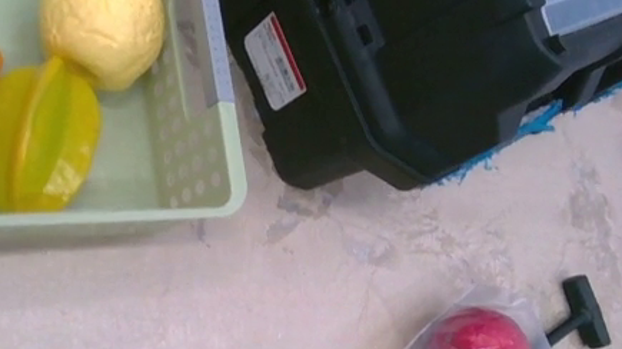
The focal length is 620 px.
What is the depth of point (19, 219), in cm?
27.1
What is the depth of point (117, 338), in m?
0.37
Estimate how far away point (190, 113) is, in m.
0.36
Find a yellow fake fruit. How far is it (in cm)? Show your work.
Location: (102, 2)
Edge pixels: (43, 41), (161, 2)
Size in pixels = sqrt((161 - 43)^2 + (41 - 2)^2) = 124 px
True size: about 6.9 cm
Distance = focal length * true size / size in pixels = 620 * 6.9 / 124 = 34.5 cm
